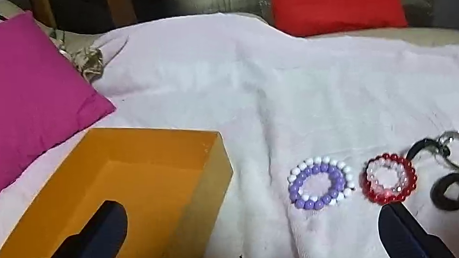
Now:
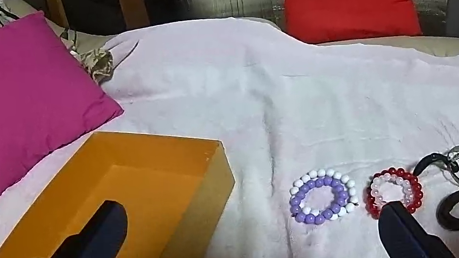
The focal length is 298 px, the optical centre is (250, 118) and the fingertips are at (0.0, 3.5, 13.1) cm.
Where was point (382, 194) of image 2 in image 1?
[378, 178]
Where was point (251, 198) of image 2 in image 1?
[249, 188]
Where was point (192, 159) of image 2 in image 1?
[190, 152]
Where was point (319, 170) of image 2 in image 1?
[315, 158]
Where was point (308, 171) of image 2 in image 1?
[305, 159]
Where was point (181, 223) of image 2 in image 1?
[182, 219]
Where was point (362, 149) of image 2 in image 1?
[356, 136]
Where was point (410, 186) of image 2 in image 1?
[404, 170]
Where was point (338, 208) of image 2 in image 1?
[336, 193]
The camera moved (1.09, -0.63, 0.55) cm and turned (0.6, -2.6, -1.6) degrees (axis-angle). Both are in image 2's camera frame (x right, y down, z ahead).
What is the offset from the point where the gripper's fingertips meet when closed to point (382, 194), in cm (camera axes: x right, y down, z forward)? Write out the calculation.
Same point in image 1: (378, 178)
Lens distortion: too large to triangulate
Estimated depth ≈ 27.2 cm
Right of the camera ≈ 13.3 cm
Down from the camera ≈ 7.6 cm
From the fingertips = (right, down, depth) − fingertips = (13.3, 7.6, 27.2) − (0.0, 3.5, 13.1) = (13.3, 4.1, 14.1) cm
Between the fingers? no
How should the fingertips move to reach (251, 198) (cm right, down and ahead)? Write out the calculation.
Same point in image 1: (249, 188)
Lens distortion: small
With the camera's turn undone = (249, 188) rotated by (-0.6, 2.6, 1.6) degrees = (261, 191)
Disparity in x = 261 − 251 = 10 px
Pixels from centre = 261 − 250 = 11 px
Depth = (focal length × move right − pixels from centre × move ahead) / disparity = (298 × 1.09 − 11 × 0.55) / 10 = (324.82 − 6.05) / 10 = 318.77 / 10 = 31.9 cm
Right of the camera ≈ 0.1 cm
Down from the camera ≈ 8.8 cm
From the fingertips = (right, down, depth) − fingertips = (0.1, 8.8, 31.9) − (0.0, 3.5, 13.1) = (0.1, 5.3, 18.8) cm
Between the fingers? no
